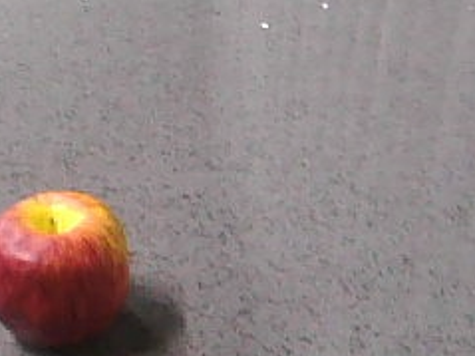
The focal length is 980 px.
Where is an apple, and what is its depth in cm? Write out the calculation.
Position in the image: (58, 277)
Edges: (56, 191), (56, 347)
Apparent size = 347 - 191 = 156 px
Physical size ≈ 7.5 cm
Distance = focal length · physical size / apparent size = 980 · 7.5 / 156 = 47.1 cm
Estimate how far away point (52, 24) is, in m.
0.86
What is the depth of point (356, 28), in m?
0.85
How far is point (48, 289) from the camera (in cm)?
44.8
